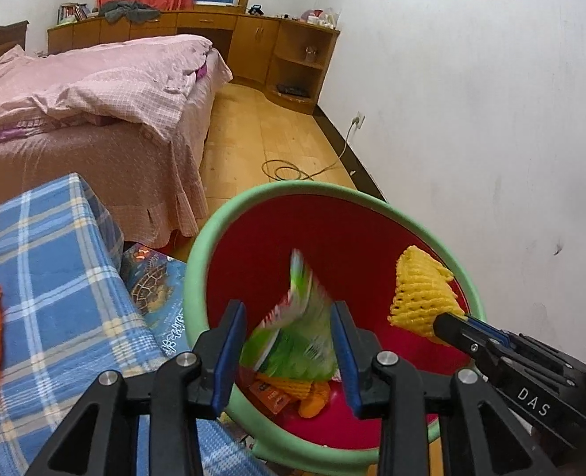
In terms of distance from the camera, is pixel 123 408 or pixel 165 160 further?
pixel 165 160

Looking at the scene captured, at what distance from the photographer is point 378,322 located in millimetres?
334

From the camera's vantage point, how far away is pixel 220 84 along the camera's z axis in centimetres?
171.8

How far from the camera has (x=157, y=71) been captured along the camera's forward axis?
0.692m

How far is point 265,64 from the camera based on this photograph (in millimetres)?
2276

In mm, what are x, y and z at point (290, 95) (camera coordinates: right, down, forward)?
(-20, -1271, 2200)

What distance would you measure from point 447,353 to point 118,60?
4.612 ft

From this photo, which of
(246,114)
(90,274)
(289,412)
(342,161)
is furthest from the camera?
(246,114)

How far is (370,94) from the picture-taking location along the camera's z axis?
1.327 meters

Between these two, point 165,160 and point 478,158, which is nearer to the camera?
point 165,160

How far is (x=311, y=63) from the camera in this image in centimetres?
197.4

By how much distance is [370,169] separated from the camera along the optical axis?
1.349 meters

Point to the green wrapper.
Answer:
(296,335)

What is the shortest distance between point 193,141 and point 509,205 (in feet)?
3.161

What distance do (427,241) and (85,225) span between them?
0.329 metres

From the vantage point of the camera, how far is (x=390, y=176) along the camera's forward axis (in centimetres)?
118.7

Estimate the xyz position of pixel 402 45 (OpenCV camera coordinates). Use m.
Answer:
(0.538, -0.945, 1.017)

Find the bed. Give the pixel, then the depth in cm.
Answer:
(88, 92), 44.7 cm

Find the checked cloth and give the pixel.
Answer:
(43, 265)

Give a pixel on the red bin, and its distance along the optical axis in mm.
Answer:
[340, 255], 310 mm

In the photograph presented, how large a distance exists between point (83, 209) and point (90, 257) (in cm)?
6.6
